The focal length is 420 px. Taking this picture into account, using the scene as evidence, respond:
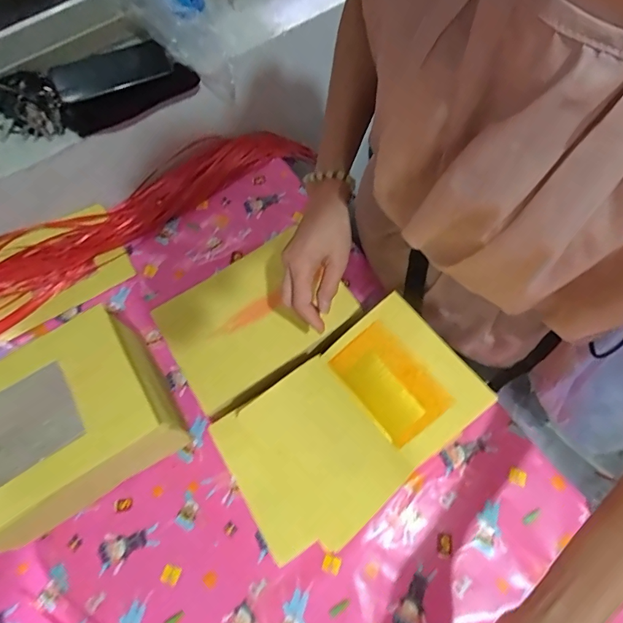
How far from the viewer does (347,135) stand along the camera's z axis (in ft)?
1.366

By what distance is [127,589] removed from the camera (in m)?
0.531

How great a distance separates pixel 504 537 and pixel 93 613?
19.91 inches

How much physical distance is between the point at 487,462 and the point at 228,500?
340 millimetres

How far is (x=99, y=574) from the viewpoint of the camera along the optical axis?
0.539 meters

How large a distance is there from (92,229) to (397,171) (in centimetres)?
57.6

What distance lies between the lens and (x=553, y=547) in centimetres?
50.7

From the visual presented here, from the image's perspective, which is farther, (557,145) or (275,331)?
(275,331)

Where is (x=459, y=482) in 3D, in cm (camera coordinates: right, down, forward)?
(19.0, 21.9, 53.7)

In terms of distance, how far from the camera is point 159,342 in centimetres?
64.1

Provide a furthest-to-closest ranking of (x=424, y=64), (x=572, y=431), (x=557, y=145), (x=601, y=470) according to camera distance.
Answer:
(x=601, y=470), (x=572, y=431), (x=424, y=64), (x=557, y=145)

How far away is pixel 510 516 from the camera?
52.2 cm

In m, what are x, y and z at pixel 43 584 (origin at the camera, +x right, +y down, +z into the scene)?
(-0.330, 0.336, 0.538)

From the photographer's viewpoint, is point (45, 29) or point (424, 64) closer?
point (424, 64)

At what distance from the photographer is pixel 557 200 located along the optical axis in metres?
0.210

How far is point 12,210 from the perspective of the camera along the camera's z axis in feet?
2.146

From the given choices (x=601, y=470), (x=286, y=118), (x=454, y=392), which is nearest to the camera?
(x=454, y=392)

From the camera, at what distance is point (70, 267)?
2.242ft

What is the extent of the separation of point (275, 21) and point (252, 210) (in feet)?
1.016

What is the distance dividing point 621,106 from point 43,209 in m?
0.760

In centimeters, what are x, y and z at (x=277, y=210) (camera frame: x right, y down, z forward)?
(-5.6, -17.2, 70.5)

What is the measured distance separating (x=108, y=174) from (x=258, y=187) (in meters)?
0.240

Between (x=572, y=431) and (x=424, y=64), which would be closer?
(x=424, y=64)
